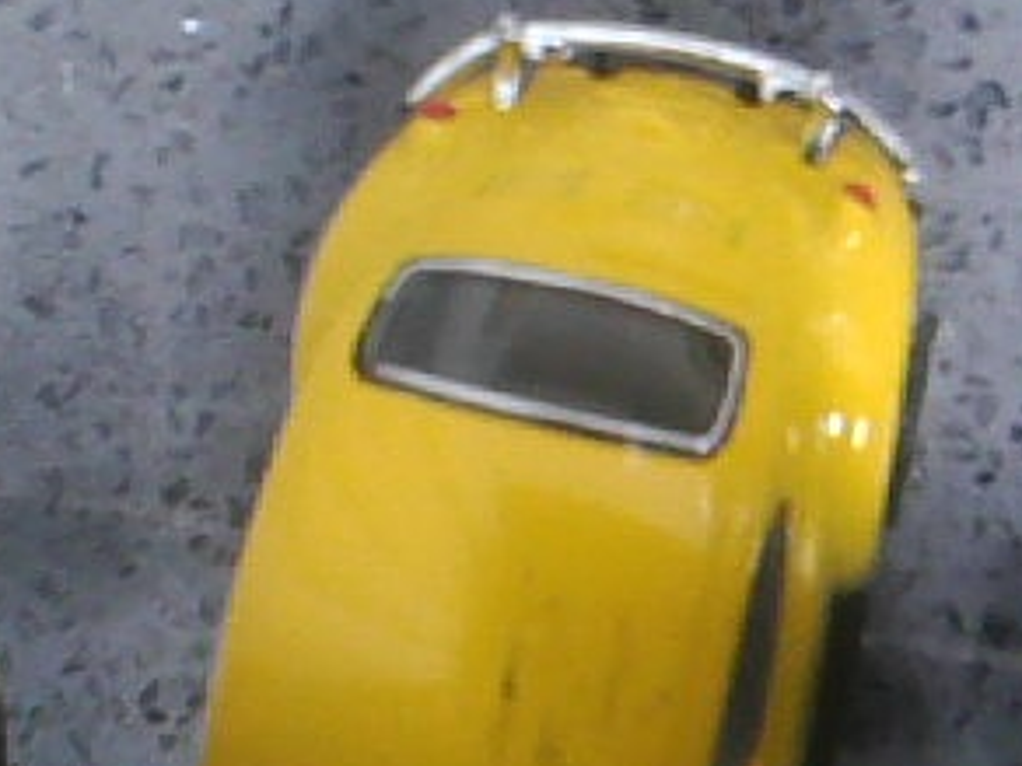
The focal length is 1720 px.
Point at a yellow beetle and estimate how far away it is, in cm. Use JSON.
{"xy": [568, 515], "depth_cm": 10.7}
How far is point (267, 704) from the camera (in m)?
0.11
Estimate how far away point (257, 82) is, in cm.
15.0
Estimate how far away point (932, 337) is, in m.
0.14
